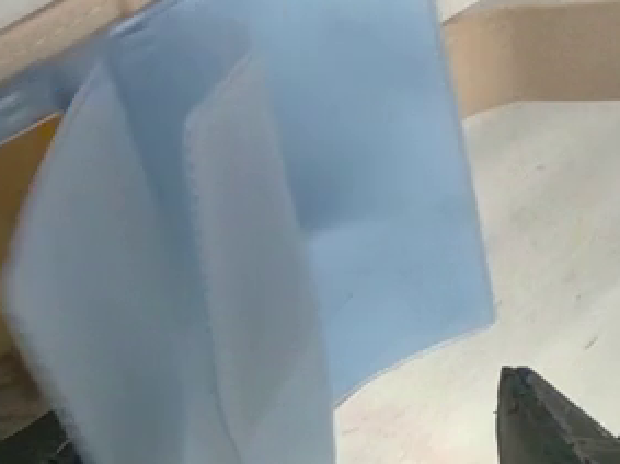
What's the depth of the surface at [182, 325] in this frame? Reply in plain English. The surface at [182, 325] lies at roughly 151 millimetres from the camera.
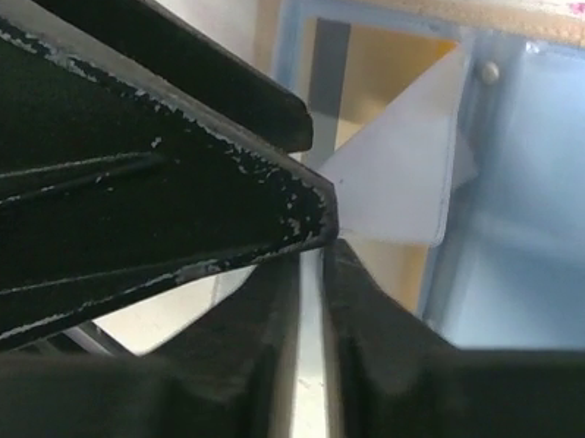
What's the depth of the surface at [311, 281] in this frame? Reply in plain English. The surface at [311, 281] lies at roughly 133 millimetres from the camera.
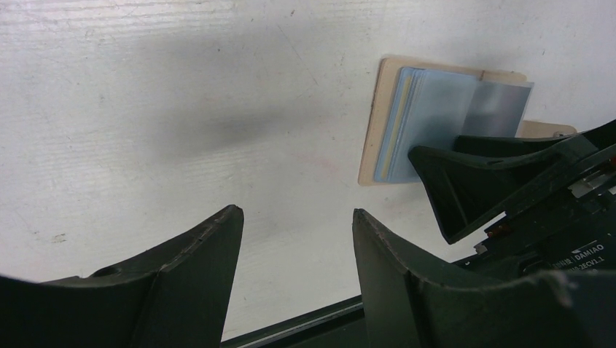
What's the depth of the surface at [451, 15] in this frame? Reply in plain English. The surface at [451, 15] lies at roughly 243 millimetres from the camera.
